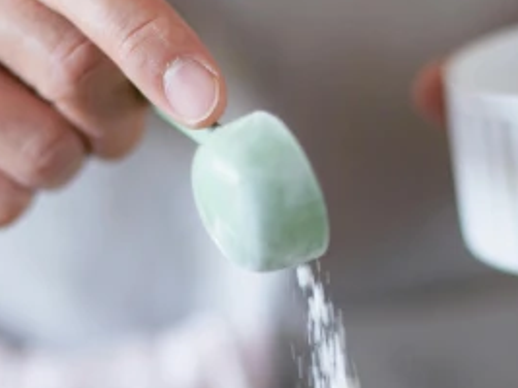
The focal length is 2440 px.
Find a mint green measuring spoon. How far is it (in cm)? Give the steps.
Pixel: (257, 193)
Edges: (218, 127), (299, 264)
Span in the image = sqrt((299 - 218)^2 + (264 - 127)^2) = 159 px
Actual span: about 4.2 cm
Distance from the camera = focal length * actual span / span in the image = 2440 * 4.2 / 159 = 64.5 cm
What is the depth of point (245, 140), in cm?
64.0
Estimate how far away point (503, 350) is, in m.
0.970
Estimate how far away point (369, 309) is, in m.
0.945
